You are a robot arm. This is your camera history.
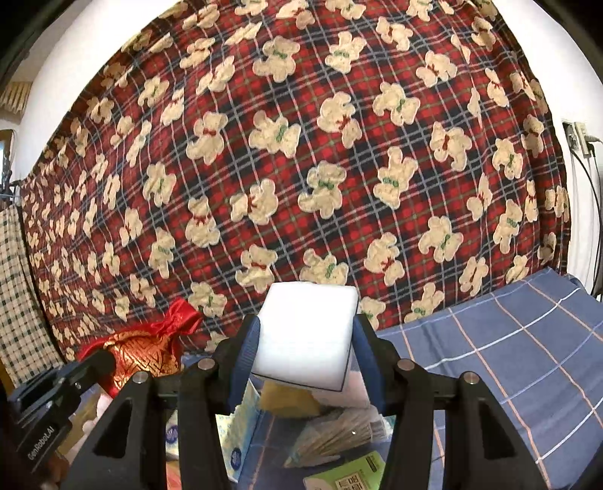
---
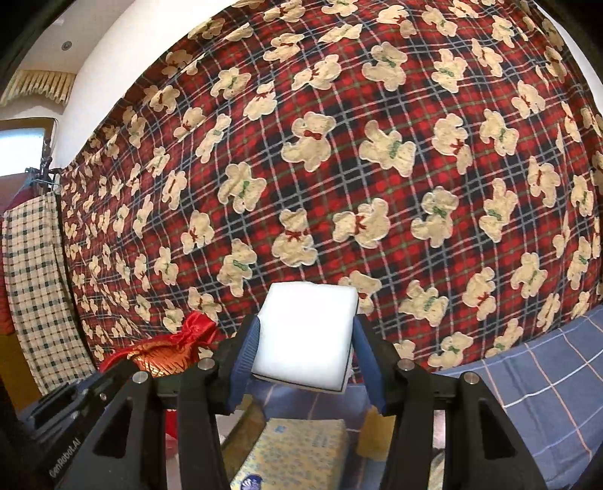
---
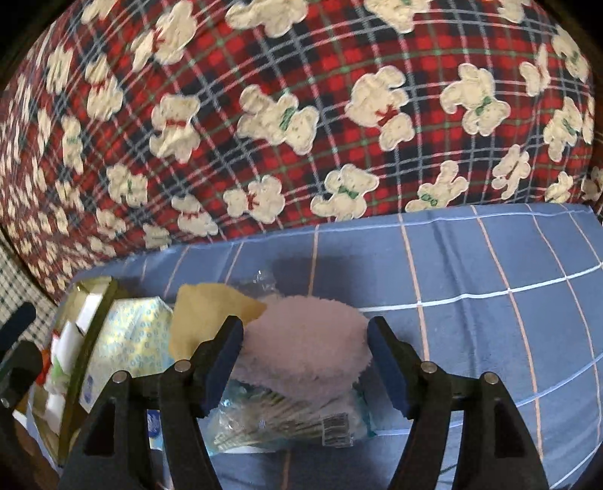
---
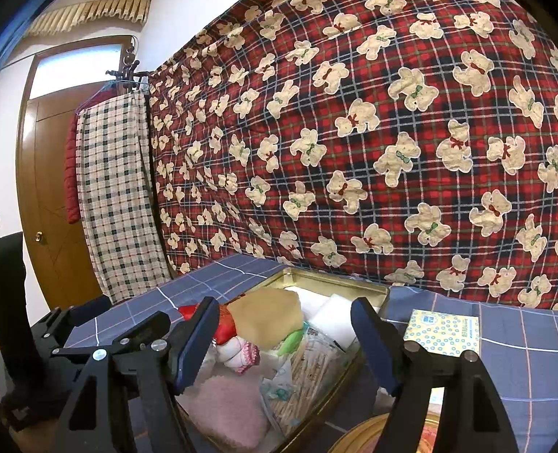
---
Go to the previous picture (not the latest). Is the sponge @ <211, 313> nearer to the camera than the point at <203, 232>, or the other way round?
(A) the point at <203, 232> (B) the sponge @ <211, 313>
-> B
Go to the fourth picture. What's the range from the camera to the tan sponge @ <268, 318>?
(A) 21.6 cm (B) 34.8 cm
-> A
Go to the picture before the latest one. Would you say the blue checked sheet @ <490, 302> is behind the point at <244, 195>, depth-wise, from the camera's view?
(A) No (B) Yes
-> A
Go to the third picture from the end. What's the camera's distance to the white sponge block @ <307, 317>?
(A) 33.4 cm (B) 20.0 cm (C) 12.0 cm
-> C
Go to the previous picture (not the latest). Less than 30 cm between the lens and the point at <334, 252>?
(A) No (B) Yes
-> B
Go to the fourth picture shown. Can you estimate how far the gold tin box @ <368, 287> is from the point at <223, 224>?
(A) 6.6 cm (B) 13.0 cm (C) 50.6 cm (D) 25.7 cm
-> C
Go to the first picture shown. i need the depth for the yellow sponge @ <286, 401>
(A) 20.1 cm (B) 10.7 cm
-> A
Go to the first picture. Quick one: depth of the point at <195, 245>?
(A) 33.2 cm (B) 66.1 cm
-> A
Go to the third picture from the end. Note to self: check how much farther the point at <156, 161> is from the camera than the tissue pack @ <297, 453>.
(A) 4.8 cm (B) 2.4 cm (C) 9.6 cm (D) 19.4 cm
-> D
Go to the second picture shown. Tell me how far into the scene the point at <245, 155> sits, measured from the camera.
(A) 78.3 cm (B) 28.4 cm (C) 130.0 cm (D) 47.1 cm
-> B
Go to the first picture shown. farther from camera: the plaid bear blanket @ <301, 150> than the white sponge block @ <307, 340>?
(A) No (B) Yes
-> B
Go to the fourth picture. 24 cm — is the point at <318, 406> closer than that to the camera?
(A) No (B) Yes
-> B
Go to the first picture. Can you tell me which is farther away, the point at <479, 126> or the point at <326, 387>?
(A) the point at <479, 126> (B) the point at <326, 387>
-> A
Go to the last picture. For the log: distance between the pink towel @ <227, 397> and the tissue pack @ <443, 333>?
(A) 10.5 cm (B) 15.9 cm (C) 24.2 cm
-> C
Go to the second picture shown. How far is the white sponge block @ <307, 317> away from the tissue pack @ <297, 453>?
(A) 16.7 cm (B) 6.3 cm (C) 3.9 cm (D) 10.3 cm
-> A
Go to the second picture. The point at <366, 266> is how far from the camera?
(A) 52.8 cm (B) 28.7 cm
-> B
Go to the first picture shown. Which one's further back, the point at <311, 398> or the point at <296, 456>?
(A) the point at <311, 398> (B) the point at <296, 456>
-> A
